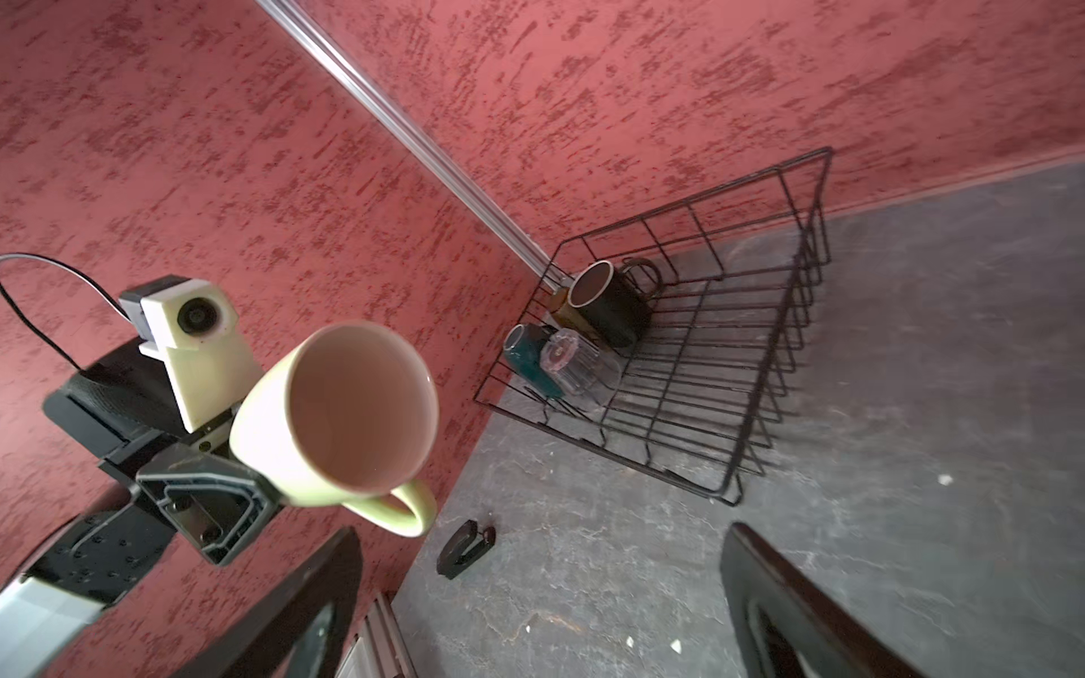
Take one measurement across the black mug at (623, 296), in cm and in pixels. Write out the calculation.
Actual size ≈ 11.5 cm
Opposite edges: (591, 265), (650, 321)
Size in the image = sqrt((650 - 591)^2 + (321 - 265)^2) = 81 px
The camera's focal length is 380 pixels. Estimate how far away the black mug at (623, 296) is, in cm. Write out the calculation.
Distance from the camera = focal length * actual size / size in the image = 380 * 11.5 / 81 = 54.0 cm
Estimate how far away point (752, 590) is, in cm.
8.2
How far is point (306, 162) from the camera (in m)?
0.685
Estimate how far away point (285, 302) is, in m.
0.665
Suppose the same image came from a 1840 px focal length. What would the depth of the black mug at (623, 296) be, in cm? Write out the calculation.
Distance from the camera = focal length * actual size / size in the image = 1840 * 11.5 / 81 = 261.2 cm
